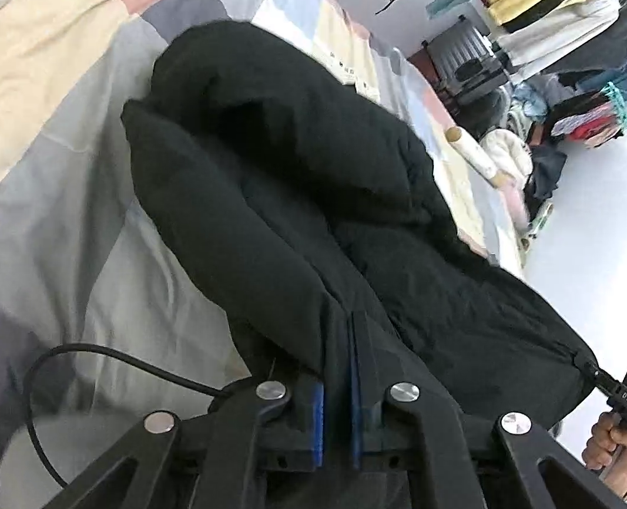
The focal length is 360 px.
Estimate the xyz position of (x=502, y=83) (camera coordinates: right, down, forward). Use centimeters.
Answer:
(120.1, -108.3, 189.2)

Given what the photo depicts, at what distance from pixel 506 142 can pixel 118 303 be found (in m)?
2.36

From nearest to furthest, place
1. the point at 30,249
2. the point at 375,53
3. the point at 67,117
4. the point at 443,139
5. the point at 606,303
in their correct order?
the point at 30,249, the point at 67,117, the point at 375,53, the point at 443,139, the point at 606,303

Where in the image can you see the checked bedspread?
(35, 88)

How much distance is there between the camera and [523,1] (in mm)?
1036

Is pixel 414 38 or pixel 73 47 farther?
pixel 414 38

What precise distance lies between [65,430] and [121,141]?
28.9cm

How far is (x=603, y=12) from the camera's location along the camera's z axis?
0.99 meters

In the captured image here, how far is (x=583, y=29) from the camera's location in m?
1.11

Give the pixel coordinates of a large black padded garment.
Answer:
(317, 194)

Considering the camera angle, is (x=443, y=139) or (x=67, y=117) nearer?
(x=67, y=117)

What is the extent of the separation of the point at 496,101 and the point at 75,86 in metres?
2.38

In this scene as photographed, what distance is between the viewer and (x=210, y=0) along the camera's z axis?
0.52m

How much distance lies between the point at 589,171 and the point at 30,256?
2.74 m

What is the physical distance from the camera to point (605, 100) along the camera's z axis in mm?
1525

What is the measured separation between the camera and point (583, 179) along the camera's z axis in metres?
1.92

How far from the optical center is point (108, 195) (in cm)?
31.5

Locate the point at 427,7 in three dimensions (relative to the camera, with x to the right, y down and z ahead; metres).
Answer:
(0.620, -1.369, 1.597)

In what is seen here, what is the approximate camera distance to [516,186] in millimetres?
1987
